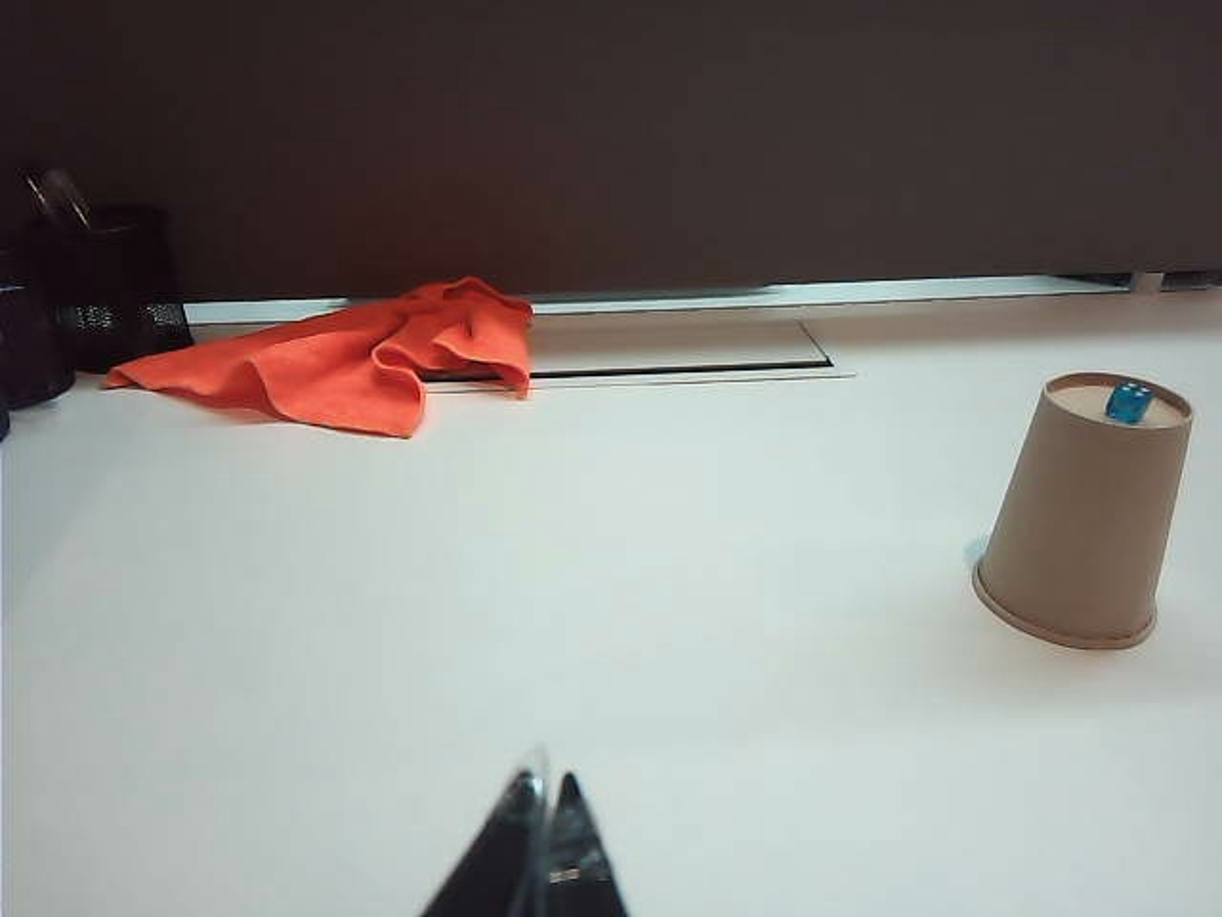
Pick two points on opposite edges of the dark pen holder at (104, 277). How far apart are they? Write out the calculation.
Real span ≈ 9.9 cm
Edges: (90, 219), (121, 362)
Span in the image = sqrt((121 - 90)^2 + (362 - 219)^2) = 146 px
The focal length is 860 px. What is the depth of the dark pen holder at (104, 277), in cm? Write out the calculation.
Distance from the camera = focal length * real span / span in the image = 860 * 9.9 / 146 = 58.3 cm
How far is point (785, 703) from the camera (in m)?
0.32
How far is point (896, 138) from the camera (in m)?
0.66
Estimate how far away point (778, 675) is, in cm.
33.6
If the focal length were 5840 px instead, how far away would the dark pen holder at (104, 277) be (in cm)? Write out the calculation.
Distance from the camera = focal length * real span / span in the image = 5840 * 9.9 / 146 = 396.0 cm
